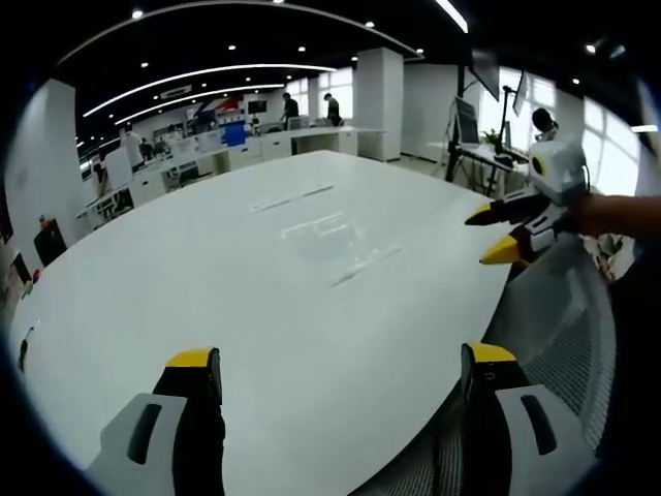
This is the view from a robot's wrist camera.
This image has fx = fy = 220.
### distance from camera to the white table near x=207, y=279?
Roughly 34.5 centimetres.

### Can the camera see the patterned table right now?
No.

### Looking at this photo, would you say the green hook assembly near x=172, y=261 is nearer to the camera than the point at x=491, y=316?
Green hook assembly not visible.

